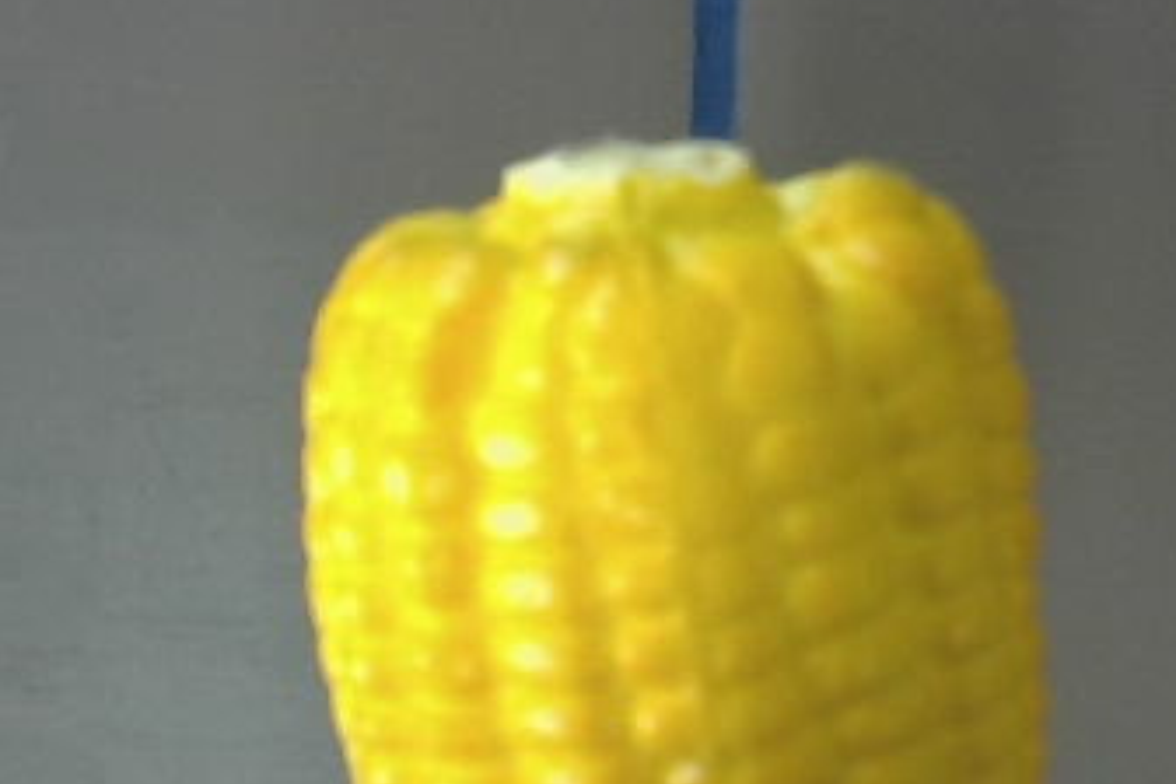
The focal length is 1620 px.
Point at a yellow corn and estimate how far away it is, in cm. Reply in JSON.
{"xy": [673, 470], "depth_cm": 9.6}
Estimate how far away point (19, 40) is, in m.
0.351
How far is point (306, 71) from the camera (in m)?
0.352
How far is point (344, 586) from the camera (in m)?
0.105
